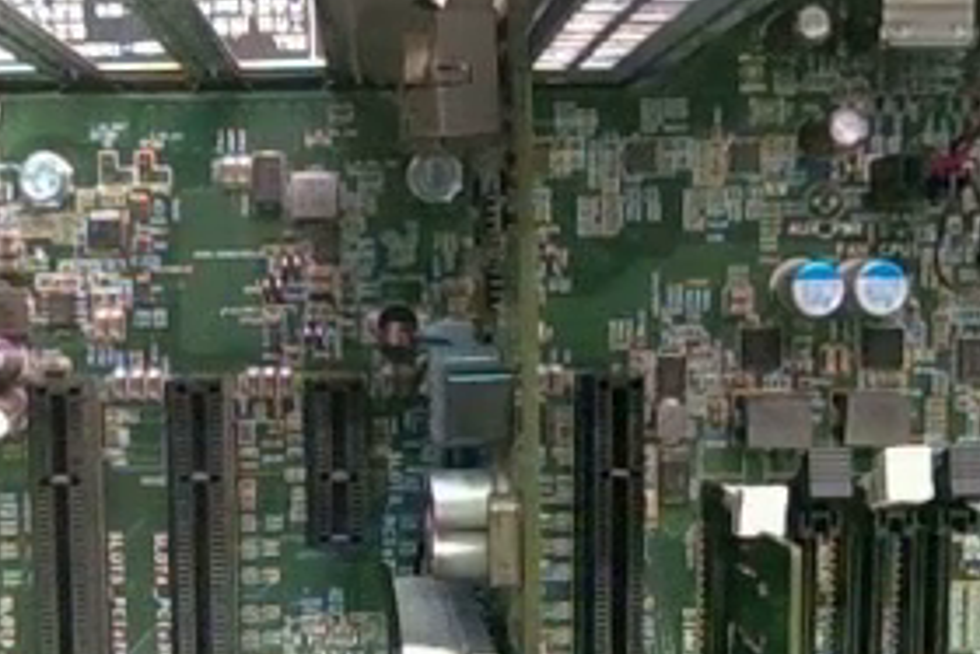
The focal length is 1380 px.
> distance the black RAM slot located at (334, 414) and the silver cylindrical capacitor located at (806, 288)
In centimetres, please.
7.3cm
